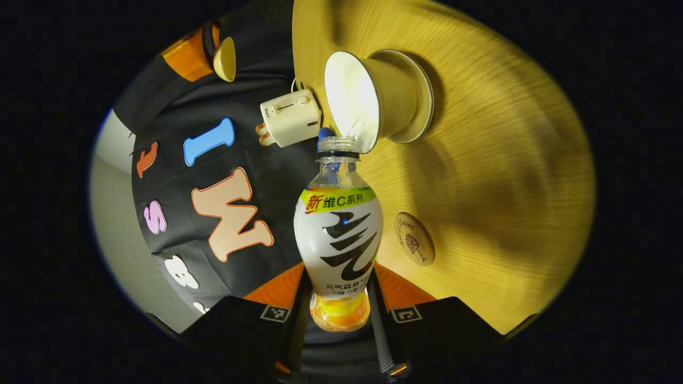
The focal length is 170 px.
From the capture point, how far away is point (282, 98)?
1.230 ft

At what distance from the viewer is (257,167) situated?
0.66 metres

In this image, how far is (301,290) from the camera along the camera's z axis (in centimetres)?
8.7

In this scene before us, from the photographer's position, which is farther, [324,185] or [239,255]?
[239,255]

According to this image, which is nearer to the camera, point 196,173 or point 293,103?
point 293,103

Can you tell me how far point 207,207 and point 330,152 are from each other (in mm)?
817

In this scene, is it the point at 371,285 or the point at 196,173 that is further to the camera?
the point at 196,173

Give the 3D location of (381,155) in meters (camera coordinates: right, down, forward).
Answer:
(0.052, -0.056, 0.207)

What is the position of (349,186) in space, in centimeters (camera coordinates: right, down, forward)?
(0.5, -0.5, 9.3)

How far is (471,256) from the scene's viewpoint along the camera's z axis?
107 millimetres

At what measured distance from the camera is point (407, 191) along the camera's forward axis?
17.8 cm

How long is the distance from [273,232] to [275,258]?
14.3 cm

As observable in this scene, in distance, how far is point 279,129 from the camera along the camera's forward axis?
414 mm

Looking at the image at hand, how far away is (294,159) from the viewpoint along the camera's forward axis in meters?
0.67

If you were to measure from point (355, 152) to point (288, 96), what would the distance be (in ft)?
1.37

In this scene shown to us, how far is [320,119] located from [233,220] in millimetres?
606

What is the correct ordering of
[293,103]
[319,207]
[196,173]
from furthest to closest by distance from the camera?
[196,173]
[293,103]
[319,207]

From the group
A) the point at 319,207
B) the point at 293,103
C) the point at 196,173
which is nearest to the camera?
the point at 319,207

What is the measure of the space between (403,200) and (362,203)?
122mm

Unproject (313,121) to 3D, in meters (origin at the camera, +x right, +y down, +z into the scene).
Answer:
(-0.076, -0.227, 0.428)

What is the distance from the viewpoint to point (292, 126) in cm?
41.7

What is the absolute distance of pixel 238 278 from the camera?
648 mm

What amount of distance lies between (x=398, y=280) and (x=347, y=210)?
0.07 meters
